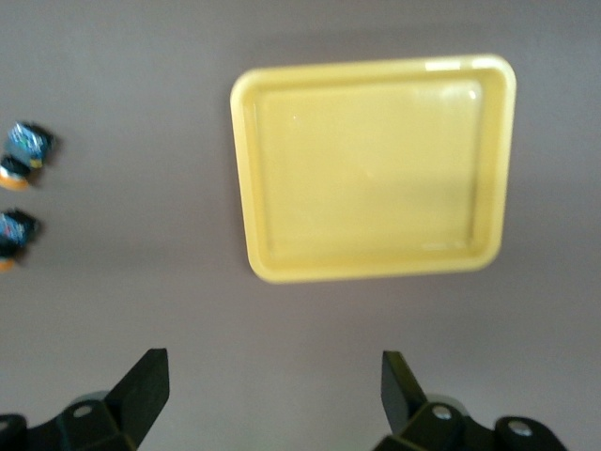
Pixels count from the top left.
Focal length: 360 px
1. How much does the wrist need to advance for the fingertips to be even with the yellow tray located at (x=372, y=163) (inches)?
12.6
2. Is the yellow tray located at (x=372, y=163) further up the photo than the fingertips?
yes
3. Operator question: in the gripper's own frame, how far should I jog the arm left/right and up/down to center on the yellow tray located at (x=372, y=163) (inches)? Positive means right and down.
(4.1, -4.1)
